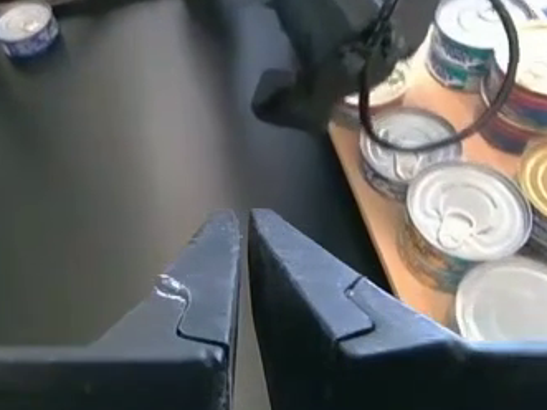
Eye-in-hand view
Suppose the image is mirrored across its horizontal midline. Is the pull-tab lid at (465, 204) then right or left of centre?
Answer:
Right.
Does a leftward nudge carry the pull-tab lid at (465, 204) away from the centre or toward the centre of the image?
Answer:
Toward the centre.
